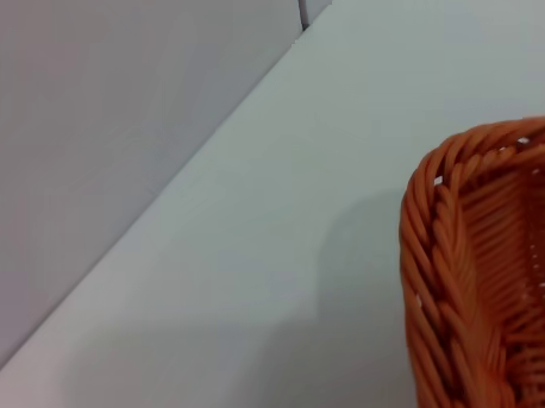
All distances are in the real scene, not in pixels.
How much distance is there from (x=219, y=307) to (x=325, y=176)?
2.88 inches

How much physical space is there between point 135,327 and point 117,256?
34 millimetres

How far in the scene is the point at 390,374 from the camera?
0.901 feet

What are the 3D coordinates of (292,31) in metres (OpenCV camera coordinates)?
(0.009, -0.083, 0.347)

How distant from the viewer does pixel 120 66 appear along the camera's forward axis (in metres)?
0.256

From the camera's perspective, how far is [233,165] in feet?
1.070

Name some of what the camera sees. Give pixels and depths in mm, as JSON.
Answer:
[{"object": "table", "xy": [306, 249], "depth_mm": 303}]

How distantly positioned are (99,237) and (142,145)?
0.142ft

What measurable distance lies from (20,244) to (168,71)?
8.4 centimetres

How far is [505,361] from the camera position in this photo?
0.861 feet

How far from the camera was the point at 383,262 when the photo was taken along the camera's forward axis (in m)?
0.295

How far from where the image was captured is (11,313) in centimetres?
28.2

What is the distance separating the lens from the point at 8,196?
246mm

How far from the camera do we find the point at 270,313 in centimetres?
29.2

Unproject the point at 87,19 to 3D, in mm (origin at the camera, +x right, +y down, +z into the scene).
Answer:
(-59, -59, 232)
